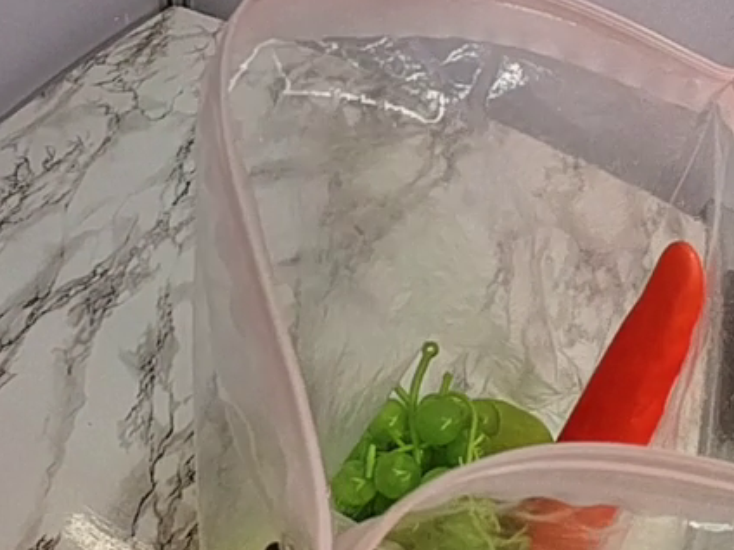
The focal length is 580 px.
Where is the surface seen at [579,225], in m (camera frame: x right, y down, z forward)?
(0.204, -0.046, 0.536)

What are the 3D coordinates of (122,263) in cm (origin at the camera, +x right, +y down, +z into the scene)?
(-18.7, -0.8, 41.9)

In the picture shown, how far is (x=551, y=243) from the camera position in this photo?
20.22 inches

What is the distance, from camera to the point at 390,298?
443 mm

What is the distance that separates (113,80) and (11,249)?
0.241m

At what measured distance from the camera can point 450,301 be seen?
0.453 meters

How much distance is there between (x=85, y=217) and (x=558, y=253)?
40.9 cm

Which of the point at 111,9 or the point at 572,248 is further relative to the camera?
the point at 111,9

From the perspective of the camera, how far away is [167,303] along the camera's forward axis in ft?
1.333

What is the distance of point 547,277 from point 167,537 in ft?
1.177

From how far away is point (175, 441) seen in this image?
346 mm

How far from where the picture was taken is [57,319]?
0.379 meters

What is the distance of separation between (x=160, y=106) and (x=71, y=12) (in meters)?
0.172

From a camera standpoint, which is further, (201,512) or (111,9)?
(111,9)

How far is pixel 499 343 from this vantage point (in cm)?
43.6

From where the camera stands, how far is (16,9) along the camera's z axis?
47.0 centimetres

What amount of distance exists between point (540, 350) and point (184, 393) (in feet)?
0.869

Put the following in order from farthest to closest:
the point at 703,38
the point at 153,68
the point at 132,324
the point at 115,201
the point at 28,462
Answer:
the point at 153,68 > the point at 703,38 > the point at 115,201 > the point at 132,324 > the point at 28,462

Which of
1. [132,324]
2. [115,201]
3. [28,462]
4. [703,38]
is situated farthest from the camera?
[703,38]

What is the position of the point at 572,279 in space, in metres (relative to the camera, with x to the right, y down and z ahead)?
(0.179, 0.004, 0.490)

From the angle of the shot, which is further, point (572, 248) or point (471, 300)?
point (572, 248)

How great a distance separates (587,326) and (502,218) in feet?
0.410

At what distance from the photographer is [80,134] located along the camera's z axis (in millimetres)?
499
